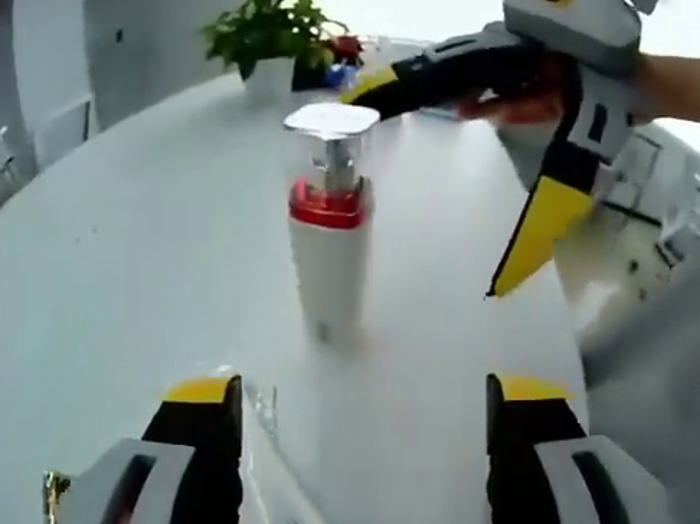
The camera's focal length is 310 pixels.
[request] Along the viewing direction, how far away is the spot at x=369, y=458? I need it in inches.
[reply] 6.7
[request] Tell me the distance from the viewpoint to the potted plant near x=270, y=26. I need it in inches.
[reply] 23.7
[request] Give me the range from the camera to the big white round table near x=108, y=268. I need it in inches.
[reply] 10.9
[request] How far does the camera sit from the spot at x=437, y=362? I need it in inches.
[reply] 8.8
[request] need distance the potted plant near x=270, y=26 to the spot at x=290, y=501
I need it in inches.
[reply] 35.6
[request] The big white round table near x=108, y=268 and the spot at x=478, y=130: distance? I need it in inches.
[reply] 30.2
[request] How far away from the viewer does the spot at x=115, y=292 sit? I need it in inches.
[reply] 10.0
[request] Please tell me the depth of the spot at x=166, y=285 as seen from the camera. I need it in inches.
[reply] 10.5
